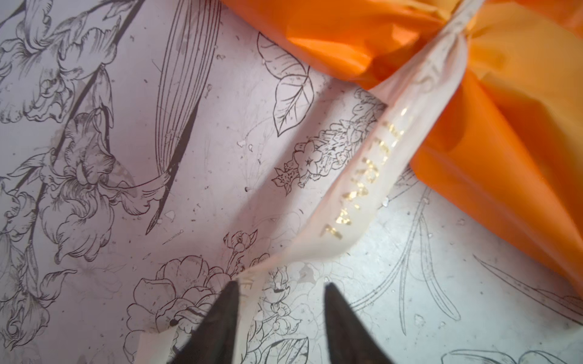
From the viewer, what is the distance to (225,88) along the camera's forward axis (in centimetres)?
14.1

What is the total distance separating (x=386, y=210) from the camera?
0.131 meters

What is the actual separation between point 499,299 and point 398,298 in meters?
0.058

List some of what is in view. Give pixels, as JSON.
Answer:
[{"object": "cream printed ribbon", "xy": [372, 176]}]

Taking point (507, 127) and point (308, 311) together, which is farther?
point (308, 311)

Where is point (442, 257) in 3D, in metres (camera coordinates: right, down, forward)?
(0.103, 0.047, 0.129)

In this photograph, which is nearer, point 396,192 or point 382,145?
point 382,145

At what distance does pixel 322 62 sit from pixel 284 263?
11.6 cm

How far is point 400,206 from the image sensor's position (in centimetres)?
13.0

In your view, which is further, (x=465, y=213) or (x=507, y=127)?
(x=465, y=213)

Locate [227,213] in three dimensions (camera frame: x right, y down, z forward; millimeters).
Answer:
(-37, 23, 144)

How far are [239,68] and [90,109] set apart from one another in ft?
0.384

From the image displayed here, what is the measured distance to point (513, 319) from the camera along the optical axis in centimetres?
12.5

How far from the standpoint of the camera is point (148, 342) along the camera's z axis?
15.4 centimetres

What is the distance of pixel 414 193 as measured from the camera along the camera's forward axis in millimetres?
129

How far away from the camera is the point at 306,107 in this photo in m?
0.135

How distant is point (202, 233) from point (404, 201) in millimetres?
137

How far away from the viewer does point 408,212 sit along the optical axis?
13.0 centimetres
